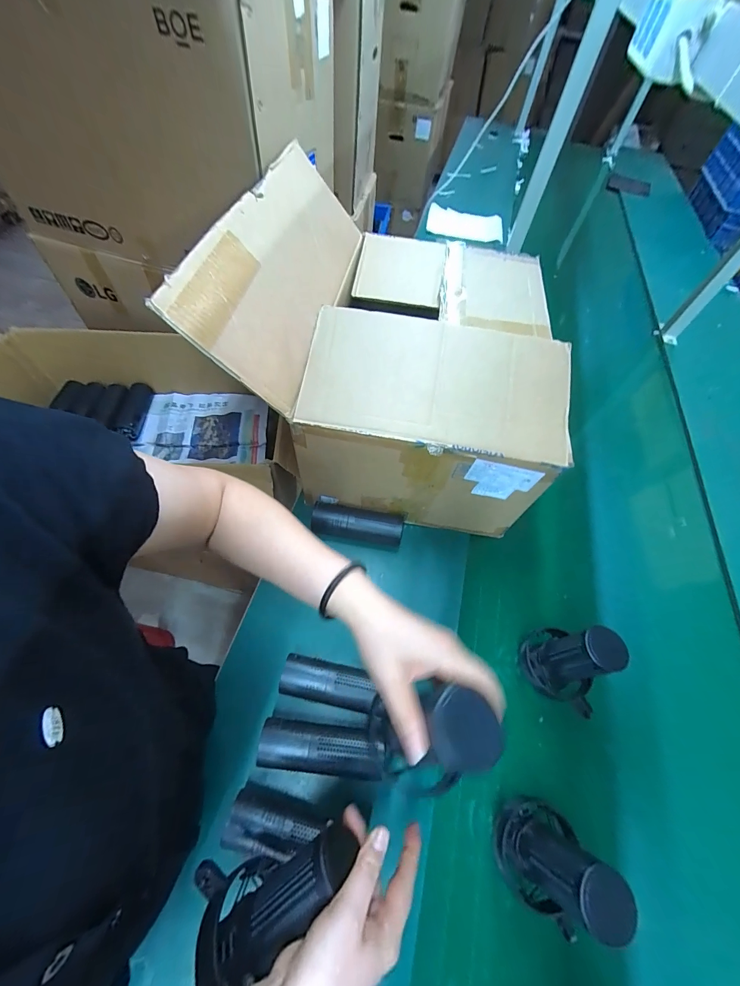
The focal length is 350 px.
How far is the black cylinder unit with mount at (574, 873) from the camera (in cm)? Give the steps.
Edge pixels: (496, 809), (630, 943)
True size ≈ 21.1 cm
Apparent size = sqrt((630 - 496)^2 + (943 - 809)^2) = 190 px
Distance from the camera = focal length * true size / apparent size = 350 * 21.1 / 190 = 38.9 cm
